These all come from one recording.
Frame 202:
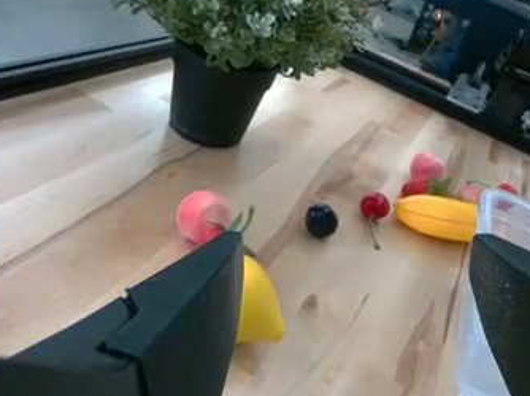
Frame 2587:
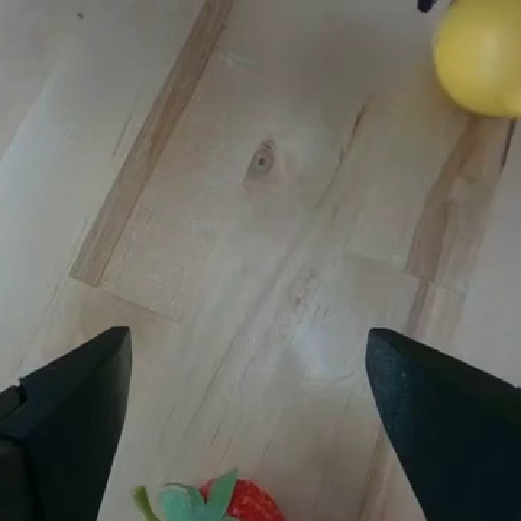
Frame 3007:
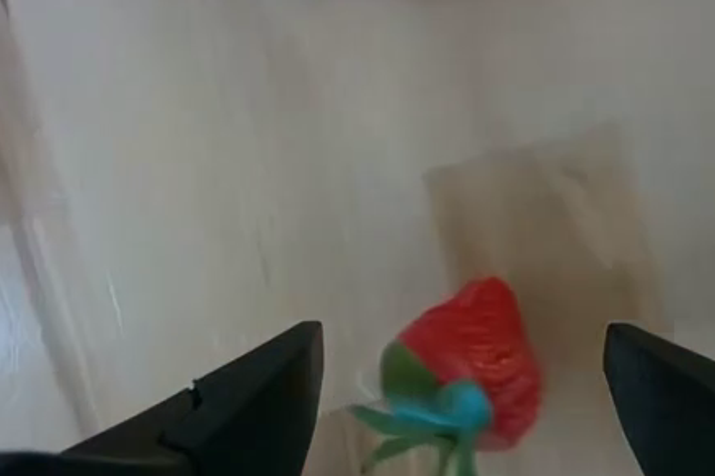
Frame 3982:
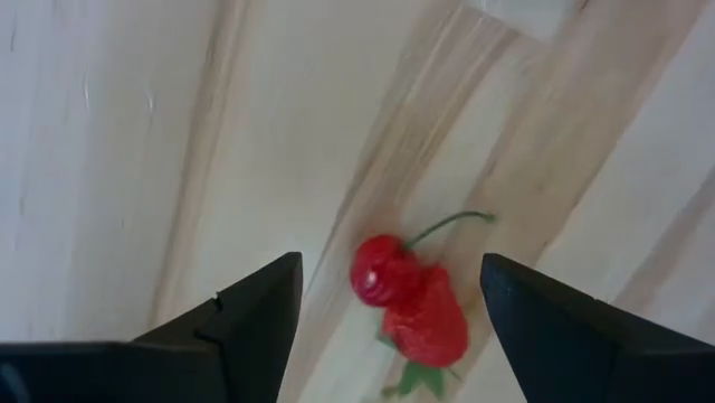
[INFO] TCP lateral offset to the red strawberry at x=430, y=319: 0.015 meters to the right.
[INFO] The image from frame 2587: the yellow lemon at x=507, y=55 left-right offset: 0.086 meters to the right.
